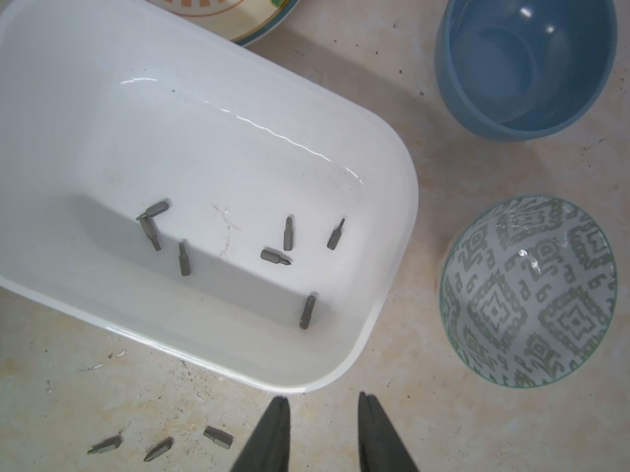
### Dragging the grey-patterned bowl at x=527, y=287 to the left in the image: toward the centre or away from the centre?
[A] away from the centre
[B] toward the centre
[B]

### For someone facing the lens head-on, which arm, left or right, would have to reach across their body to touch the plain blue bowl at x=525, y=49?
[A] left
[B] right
[B]

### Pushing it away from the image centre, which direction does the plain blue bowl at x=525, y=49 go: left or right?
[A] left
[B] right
[B]

